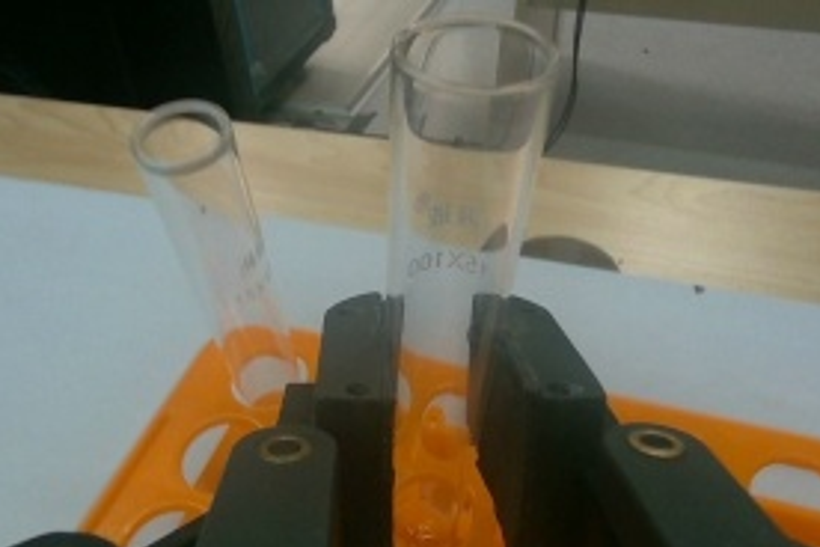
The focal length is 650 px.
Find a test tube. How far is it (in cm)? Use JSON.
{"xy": [182, 138], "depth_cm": 9.7}
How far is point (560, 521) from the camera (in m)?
0.082
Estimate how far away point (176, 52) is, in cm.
132.8
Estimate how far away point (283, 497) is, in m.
0.065
